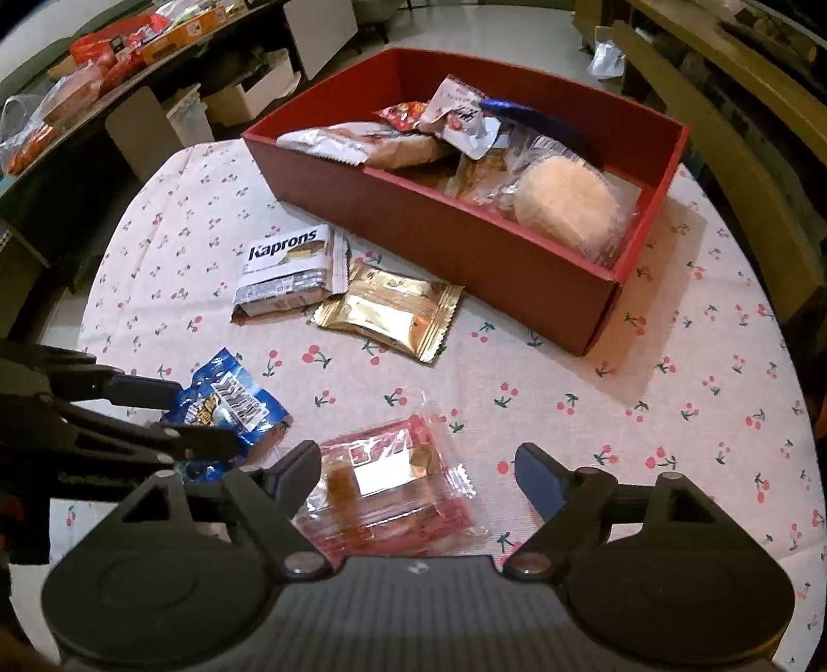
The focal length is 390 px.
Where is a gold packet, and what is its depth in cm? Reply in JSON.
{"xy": [406, 314], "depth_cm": 21.4}
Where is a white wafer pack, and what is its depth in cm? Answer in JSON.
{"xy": [294, 269], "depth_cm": 23.0}
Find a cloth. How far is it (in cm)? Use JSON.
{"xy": [687, 383], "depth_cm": 18.2}
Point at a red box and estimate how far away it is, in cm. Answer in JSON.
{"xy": [564, 297], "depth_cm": 16.8}
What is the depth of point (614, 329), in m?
0.204
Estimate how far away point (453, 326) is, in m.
0.218
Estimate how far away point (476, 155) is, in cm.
24.4
